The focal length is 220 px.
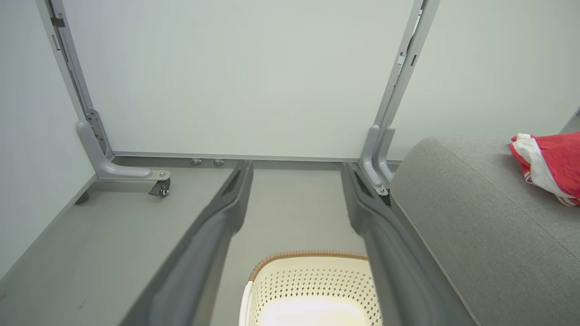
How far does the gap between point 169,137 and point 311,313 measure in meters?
0.684

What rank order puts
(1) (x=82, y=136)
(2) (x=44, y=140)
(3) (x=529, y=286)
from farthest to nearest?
(1) (x=82, y=136), (2) (x=44, y=140), (3) (x=529, y=286)

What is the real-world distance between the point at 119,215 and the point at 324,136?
0.720m

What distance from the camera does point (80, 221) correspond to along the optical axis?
617 mm

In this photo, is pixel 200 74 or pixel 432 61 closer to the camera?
pixel 200 74

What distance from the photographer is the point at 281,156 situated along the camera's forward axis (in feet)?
2.870

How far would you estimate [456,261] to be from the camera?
1.514 feet

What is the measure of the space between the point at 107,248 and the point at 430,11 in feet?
3.744

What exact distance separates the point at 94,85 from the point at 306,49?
645 millimetres

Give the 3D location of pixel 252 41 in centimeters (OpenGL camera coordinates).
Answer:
(-10.7, 33.1, -63.9)

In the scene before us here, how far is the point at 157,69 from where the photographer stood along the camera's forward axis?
0.642 metres

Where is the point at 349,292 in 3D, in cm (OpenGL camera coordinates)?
(13.8, -31.8, -50.9)

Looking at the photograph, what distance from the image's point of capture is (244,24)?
61.1 centimetres

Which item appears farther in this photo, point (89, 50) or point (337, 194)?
point (337, 194)

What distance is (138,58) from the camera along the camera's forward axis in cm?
61.8

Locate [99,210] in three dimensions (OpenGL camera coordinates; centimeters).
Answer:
(-58.3, -16.7, -65.7)

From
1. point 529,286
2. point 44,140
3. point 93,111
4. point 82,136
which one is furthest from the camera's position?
point 93,111

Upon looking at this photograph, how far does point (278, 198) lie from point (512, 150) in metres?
0.638

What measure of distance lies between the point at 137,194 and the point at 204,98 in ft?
1.282

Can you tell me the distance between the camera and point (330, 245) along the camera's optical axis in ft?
2.144

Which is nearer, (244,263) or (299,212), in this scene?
(244,263)

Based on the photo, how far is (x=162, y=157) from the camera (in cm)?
81.3

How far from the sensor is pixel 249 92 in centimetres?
71.9
